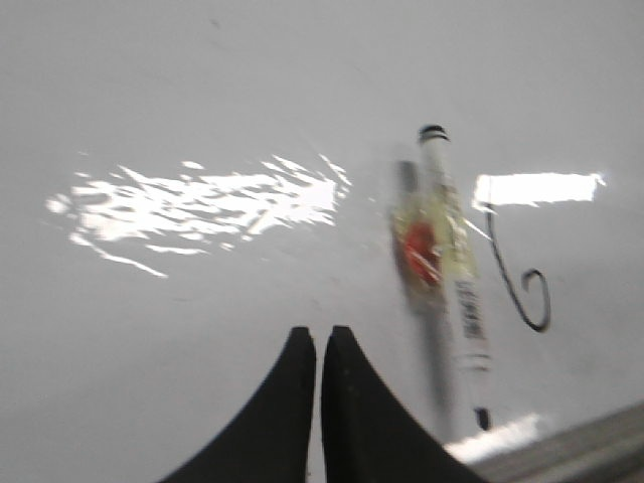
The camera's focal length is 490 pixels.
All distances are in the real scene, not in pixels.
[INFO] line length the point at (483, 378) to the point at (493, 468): 0.046 meters
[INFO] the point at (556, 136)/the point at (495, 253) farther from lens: the point at (556, 136)
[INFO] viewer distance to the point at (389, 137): 0.275 meters
